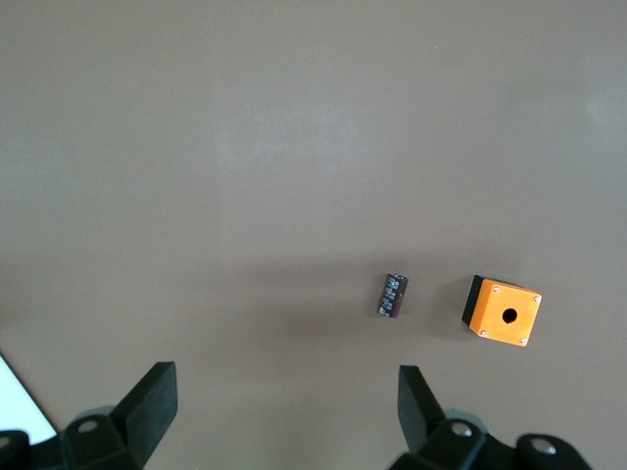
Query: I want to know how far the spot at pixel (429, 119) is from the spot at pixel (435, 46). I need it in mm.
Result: around 103 millimeters
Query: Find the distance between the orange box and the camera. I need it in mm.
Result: around 519 millimeters
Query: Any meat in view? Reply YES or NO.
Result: NO
